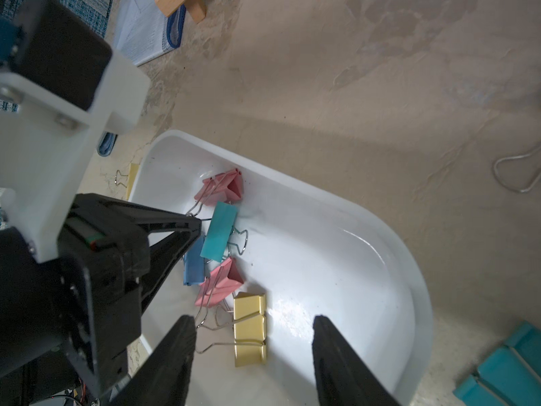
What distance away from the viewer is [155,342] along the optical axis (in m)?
0.182

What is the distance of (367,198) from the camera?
172 millimetres

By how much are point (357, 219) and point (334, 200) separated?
0.53 inches

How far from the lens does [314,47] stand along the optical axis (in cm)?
20.7

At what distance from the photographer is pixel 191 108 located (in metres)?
0.289

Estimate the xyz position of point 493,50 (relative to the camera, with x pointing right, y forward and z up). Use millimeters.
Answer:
(132, 146, 85)

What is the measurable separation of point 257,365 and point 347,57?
247 millimetres

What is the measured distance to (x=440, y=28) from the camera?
0.160m

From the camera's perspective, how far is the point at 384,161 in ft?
0.554

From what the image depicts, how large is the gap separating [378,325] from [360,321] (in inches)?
0.45

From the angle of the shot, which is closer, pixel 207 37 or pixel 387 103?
pixel 387 103

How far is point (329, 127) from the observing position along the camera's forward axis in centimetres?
19.2

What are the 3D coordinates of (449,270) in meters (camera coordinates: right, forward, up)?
(0.106, 0.145, -0.037)

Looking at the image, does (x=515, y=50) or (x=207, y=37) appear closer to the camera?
(x=515, y=50)

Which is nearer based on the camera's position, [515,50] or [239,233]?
[515,50]

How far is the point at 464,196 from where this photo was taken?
0.475ft

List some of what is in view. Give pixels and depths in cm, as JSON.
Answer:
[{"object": "pastel binder clips", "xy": [219, 251], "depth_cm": 21.3}]

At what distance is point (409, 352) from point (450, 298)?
0.219 feet
